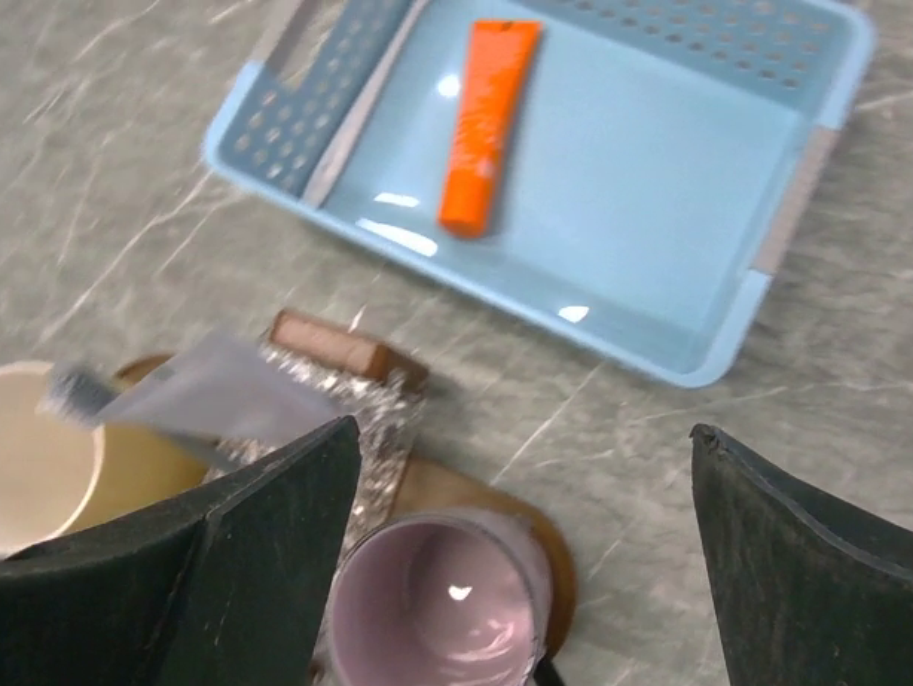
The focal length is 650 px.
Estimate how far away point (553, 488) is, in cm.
37.5
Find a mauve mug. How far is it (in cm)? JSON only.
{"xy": [439, 618], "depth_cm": 33.3}
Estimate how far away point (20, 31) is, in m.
0.467
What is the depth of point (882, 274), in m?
0.378
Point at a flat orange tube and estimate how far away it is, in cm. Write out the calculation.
Pixel: (486, 125)
Edges: (457, 118), (510, 132)
Apparent size = √((510 − 457)² + (132 − 118)²) = 55 px
Actual size ≈ 3.3 cm
Depth = focal length × actual size ÷ apparent size = 650 × 3.3 ÷ 55 = 39.0 cm
